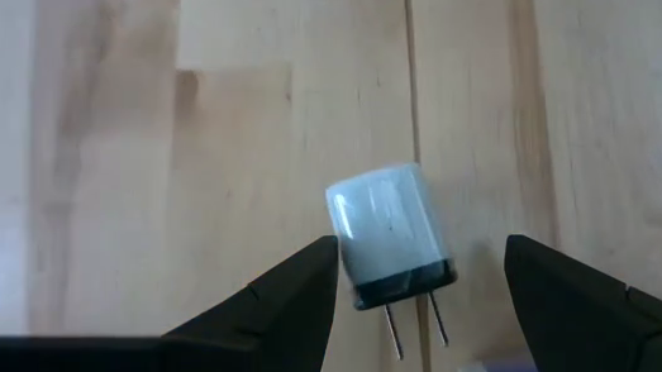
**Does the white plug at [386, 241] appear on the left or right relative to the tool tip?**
Left.

